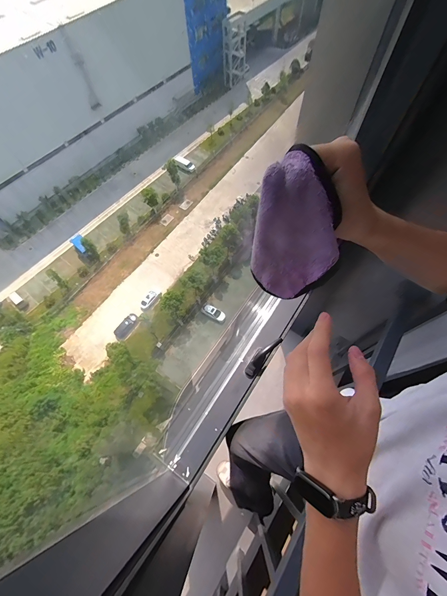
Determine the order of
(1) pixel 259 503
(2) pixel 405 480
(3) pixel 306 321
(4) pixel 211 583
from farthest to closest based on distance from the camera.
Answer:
(3) pixel 306 321 > (4) pixel 211 583 > (1) pixel 259 503 > (2) pixel 405 480

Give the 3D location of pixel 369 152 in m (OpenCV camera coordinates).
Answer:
(0.275, -0.275, 0.512)

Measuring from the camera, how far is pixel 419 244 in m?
0.295

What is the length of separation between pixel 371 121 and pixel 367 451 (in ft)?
1.611

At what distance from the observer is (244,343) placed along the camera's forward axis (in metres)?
0.819

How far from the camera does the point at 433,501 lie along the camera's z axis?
263 mm

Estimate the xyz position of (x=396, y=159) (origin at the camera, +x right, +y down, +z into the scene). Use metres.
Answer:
(0.314, -0.252, 0.493)

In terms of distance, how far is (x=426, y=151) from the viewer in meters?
0.444

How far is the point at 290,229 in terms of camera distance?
0.237 m

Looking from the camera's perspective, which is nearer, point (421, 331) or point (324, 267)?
point (324, 267)

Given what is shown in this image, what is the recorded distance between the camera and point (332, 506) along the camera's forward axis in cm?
22.5

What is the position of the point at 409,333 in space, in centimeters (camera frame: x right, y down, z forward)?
(77.7, 15.0, 113.4)

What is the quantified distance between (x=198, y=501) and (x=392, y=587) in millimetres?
1063

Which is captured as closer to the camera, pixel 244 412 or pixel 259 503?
pixel 259 503

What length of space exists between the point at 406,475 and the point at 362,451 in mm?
137

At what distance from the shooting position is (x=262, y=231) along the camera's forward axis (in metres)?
0.249

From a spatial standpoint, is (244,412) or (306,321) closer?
(244,412)

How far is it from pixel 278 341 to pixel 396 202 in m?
0.451

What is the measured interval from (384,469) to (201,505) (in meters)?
1.120

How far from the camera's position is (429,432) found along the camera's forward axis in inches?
12.05

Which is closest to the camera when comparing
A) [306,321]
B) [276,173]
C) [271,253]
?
[276,173]

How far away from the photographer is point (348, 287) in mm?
1234

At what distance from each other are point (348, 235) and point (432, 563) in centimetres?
30.5
